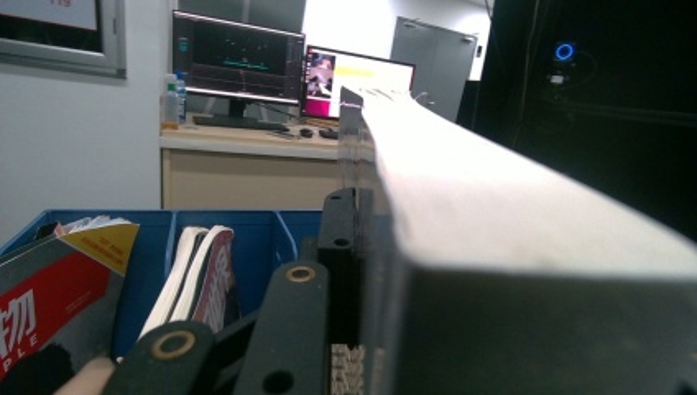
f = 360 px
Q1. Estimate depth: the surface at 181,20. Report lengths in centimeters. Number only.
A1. 161.2

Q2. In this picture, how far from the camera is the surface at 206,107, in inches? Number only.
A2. 77.8

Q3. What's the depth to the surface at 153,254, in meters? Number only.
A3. 0.289

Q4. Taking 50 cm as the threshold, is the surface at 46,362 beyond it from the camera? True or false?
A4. False.

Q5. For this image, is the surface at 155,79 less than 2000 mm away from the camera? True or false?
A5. True.

